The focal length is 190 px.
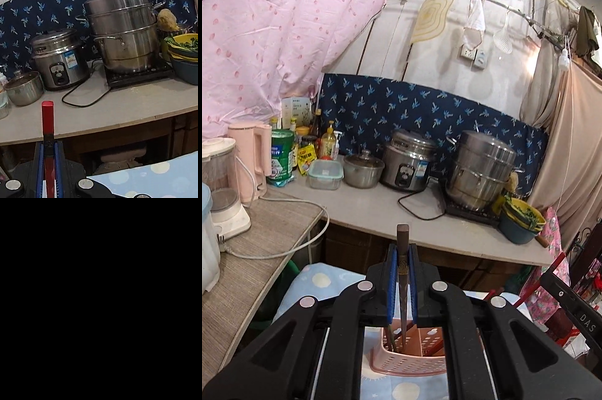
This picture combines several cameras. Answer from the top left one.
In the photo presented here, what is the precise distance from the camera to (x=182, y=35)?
73.4 centimetres

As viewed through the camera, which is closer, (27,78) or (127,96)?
(127,96)

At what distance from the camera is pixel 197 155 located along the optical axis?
421 mm

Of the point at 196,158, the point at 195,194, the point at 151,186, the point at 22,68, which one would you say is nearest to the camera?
the point at 195,194

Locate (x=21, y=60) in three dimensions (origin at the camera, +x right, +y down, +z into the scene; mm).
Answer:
(-486, -253, 1106)

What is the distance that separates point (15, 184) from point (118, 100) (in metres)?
0.633

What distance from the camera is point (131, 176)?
16.74 inches

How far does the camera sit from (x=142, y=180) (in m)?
0.405

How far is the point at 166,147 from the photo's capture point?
0.854m

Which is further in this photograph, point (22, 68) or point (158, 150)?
point (22, 68)

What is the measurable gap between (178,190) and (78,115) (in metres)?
0.428

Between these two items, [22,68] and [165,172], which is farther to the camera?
[22,68]

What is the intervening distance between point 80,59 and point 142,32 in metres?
0.323

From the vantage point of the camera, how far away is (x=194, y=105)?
55.8 cm

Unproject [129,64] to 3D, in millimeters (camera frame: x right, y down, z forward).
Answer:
(127, -134, 729)

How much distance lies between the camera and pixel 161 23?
0.770 meters

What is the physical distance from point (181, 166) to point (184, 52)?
1.265ft

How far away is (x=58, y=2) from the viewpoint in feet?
2.990

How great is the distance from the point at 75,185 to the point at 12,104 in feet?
2.936

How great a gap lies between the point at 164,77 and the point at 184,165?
16.75 inches

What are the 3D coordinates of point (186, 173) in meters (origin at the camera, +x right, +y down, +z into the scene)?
(0.220, 0.169, 0.386)

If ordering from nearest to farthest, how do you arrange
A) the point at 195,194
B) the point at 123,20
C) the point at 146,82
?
the point at 195,194, the point at 123,20, the point at 146,82

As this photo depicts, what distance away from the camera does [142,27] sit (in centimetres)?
65.6
